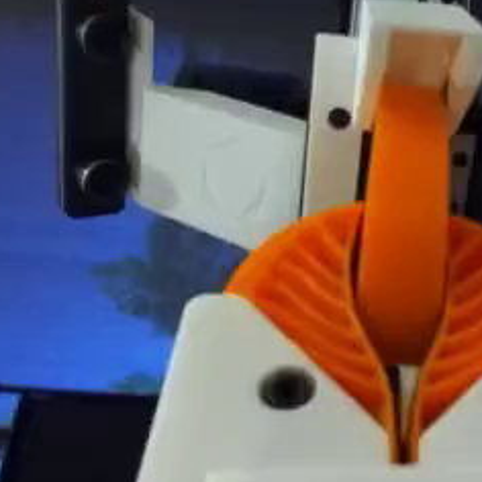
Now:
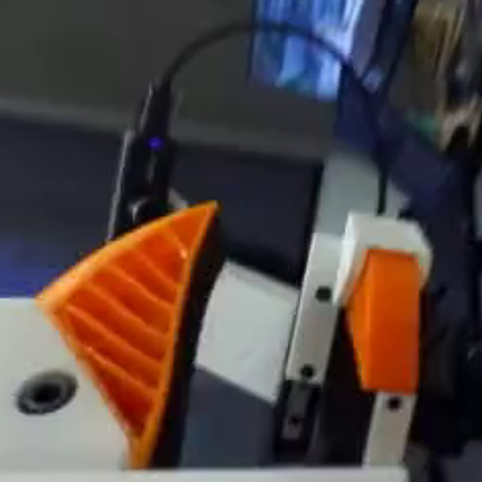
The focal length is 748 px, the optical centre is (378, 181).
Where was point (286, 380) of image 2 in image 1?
hidden
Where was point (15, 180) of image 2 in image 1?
out of view
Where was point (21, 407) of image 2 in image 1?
on the gripper
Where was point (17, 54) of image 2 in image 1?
out of view
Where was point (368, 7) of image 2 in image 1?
out of view
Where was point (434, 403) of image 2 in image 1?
out of view
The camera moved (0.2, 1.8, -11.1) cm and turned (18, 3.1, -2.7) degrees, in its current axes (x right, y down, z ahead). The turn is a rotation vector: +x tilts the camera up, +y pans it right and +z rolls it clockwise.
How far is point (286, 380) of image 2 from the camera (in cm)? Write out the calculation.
Match in image 1: hidden, so can't triangulate
Depth by eye: about 37.8 cm
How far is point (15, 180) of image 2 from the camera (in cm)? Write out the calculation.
Match in image 1: out of view, so can't triangulate
Depth by eye: about 270.1 cm
